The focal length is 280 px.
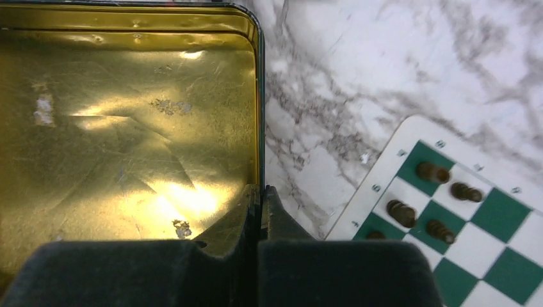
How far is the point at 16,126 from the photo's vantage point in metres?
0.18

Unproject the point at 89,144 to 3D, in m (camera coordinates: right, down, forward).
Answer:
(-0.119, -0.007, 0.179)

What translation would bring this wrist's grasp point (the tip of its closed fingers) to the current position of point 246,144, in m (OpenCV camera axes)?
(-0.012, -0.026, 0.036)

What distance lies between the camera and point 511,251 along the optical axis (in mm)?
236

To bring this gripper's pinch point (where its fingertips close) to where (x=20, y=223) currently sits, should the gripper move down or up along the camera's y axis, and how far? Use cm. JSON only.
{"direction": "down", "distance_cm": 2.5}

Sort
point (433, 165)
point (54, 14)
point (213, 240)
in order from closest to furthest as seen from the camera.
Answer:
point (213, 240)
point (54, 14)
point (433, 165)

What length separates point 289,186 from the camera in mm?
255

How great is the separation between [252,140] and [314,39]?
0.12 meters

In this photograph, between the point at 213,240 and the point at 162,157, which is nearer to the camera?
the point at 213,240

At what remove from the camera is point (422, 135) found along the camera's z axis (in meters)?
0.24

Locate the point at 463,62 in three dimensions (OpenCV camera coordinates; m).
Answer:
(0.163, -0.079, 0.234)

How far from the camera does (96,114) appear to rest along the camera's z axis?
0.18 m

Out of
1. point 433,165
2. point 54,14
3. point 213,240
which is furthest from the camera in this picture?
point 433,165

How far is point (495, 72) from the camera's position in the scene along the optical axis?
0.23m

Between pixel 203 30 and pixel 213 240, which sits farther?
pixel 203 30

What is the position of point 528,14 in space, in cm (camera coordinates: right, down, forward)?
(21.1, -11.6, 22.8)

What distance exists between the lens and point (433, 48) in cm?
23.6

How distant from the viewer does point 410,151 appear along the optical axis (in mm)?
241

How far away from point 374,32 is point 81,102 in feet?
0.77

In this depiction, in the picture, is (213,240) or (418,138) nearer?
(213,240)

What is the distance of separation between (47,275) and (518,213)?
313 millimetres

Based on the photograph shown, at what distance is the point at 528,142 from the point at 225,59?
10.14 inches

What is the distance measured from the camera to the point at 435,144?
239 millimetres

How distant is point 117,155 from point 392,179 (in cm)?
21.8

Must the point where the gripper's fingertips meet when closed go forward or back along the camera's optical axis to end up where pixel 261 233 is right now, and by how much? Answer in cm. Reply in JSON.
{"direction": "back", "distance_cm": 6.6}

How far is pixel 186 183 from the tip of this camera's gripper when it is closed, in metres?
0.06

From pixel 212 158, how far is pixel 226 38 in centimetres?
8.0
